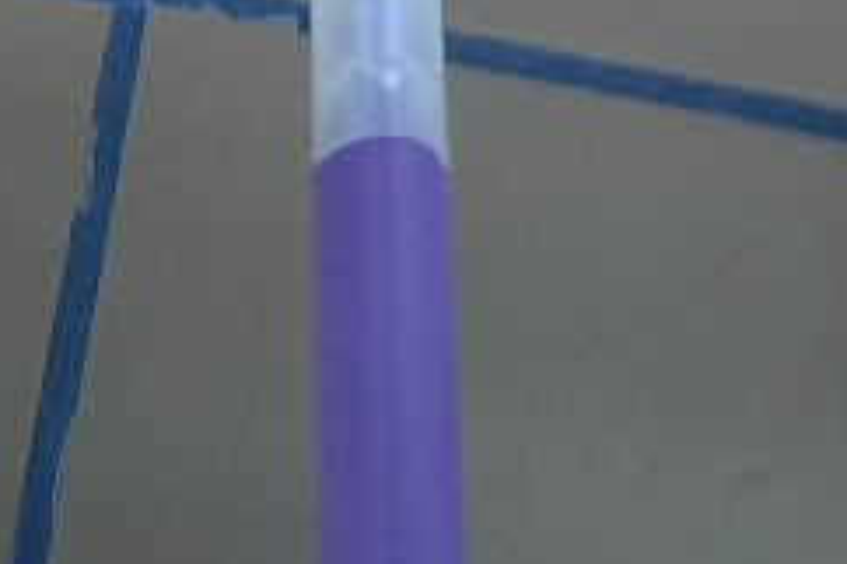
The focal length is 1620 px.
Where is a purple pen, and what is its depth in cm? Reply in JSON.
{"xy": [393, 562], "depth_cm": 16.2}
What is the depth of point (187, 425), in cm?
43.8
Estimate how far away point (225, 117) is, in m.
0.45
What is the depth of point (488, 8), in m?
0.46
